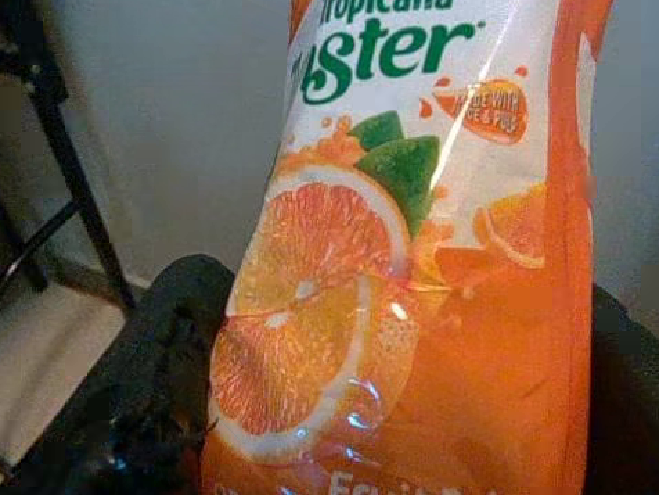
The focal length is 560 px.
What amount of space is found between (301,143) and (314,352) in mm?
28

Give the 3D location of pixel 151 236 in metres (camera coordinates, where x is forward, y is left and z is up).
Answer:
(0.881, 0.278, 0.017)

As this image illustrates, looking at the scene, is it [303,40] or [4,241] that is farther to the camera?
[4,241]

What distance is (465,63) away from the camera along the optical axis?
7.0cm

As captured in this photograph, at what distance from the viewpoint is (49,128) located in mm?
677

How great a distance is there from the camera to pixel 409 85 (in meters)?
0.07

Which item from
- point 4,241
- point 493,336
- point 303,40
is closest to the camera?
point 493,336

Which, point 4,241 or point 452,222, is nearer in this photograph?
point 452,222

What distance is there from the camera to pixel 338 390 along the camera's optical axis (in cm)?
6.1

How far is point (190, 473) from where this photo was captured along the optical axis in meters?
0.06

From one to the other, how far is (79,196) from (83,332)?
0.938 feet

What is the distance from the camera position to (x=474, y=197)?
2.57 inches

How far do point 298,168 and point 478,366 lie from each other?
0.110ft

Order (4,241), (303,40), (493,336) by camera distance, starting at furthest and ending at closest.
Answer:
(4,241)
(303,40)
(493,336)

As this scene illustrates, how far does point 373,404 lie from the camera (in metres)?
0.06

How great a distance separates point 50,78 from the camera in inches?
25.31

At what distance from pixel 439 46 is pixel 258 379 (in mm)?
47

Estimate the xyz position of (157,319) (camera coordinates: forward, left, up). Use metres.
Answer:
(0.073, 0.022, -0.009)

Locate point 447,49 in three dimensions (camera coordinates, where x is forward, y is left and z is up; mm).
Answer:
(71, -15, 25)

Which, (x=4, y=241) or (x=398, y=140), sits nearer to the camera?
(x=398, y=140)

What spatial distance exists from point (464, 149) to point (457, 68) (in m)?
0.01

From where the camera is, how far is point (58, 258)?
1000 millimetres
